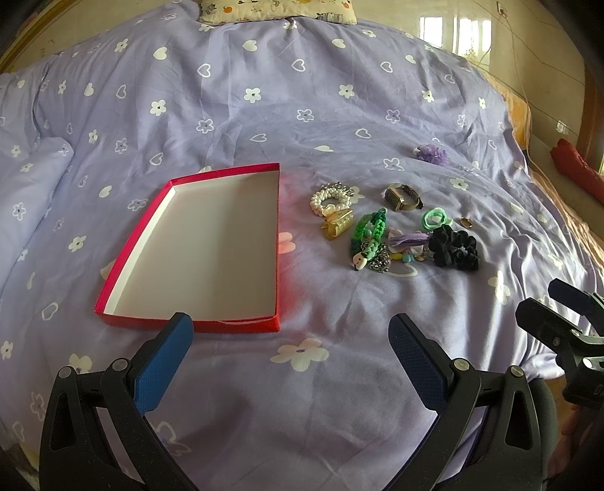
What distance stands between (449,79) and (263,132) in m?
0.620

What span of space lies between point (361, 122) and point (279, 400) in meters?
0.599

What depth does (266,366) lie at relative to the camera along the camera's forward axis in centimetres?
14.7

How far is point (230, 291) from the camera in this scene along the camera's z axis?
0.765ft

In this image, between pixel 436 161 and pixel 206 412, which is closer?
pixel 206 412

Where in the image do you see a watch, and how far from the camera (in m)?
(402, 196), 0.330 m

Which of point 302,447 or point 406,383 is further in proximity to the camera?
point 406,383

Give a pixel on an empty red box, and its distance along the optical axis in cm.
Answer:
[204, 249], 28.0 cm

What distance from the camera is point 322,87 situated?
1.631 feet

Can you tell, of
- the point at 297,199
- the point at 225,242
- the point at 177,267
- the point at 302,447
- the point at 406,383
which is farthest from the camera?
the point at 297,199

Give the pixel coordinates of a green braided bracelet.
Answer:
(368,232)

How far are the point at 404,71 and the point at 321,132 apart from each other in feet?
1.123

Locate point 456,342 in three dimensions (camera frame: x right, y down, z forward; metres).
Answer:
(0.147, 0.083, 0.155)

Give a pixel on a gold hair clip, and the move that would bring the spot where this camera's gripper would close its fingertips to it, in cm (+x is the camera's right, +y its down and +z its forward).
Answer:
(337, 224), offset (5.5, -6.3, 13.9)

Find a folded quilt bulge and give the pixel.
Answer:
(26, 181)

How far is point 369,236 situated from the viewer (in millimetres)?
257

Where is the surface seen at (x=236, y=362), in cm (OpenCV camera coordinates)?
(-3.9, 8.3, 15.2)

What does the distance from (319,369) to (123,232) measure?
0.354 meters

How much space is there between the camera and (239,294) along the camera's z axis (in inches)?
9.01

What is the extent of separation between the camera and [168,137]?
0.449 metres

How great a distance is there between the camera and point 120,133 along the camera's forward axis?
16.94 inches

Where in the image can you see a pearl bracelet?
(330, 198)

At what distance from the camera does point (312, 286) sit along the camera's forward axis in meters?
0.226
